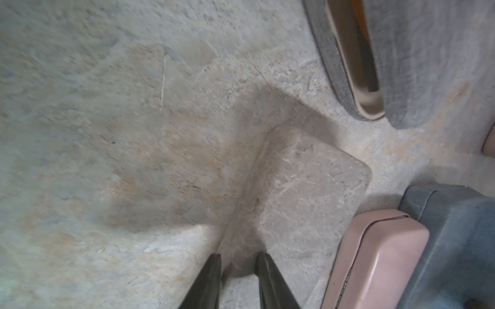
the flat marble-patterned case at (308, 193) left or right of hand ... right
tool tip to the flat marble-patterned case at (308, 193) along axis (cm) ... 1.2
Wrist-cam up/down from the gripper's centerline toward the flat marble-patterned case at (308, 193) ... up
